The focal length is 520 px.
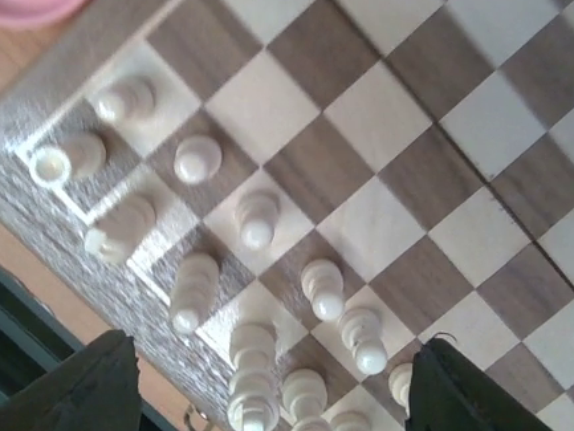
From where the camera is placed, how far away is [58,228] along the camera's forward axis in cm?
19.2

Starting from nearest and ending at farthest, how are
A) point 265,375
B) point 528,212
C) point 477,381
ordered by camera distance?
point 477,381 → point 265,375 → point 528,212

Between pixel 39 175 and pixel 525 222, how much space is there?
174 mm

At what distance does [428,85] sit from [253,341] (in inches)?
4.49

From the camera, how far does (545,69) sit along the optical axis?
0.614 feet

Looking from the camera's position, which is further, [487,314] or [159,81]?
[487,314]

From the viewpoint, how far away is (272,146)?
0.617 feet

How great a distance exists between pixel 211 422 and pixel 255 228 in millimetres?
107

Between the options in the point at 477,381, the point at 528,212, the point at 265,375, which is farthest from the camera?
the point at 528,212

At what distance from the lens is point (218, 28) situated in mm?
177

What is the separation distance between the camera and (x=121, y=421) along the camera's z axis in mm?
94

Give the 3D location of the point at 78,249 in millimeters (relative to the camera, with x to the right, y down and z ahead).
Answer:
(-79, 13, 195)

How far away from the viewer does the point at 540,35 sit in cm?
18.4

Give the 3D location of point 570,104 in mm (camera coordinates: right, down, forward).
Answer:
(105, -41, 191)

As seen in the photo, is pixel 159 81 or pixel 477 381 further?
pixel 159 81

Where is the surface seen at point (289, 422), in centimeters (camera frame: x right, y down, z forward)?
(0.1, 8.4, 21.7)

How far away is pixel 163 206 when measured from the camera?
19.2 cm

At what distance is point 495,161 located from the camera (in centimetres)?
19.4

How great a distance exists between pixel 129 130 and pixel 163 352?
0.288 feet

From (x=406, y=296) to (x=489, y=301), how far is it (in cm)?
3.3

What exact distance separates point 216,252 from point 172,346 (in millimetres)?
43

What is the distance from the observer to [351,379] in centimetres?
21.4

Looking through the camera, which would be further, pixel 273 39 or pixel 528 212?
pixel 528 212
